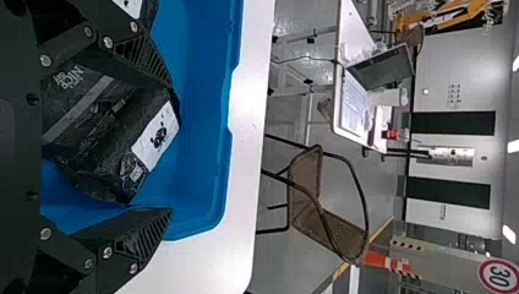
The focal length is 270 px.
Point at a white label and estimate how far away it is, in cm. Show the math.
Position in the image: (152, 143)
Opposite edges: (141, 160), (174, 113)
Apparent span = √((174 − 141)² + (160 − 113)²) = 57 px
Real span ≈ 6.3 cm
Distance from the camera = focal length × real span ÷ apparent span = 270 × 6.3 ÷ 57 = 29.8 cm
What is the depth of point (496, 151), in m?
6.417
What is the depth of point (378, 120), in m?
1.684
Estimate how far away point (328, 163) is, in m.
3.228
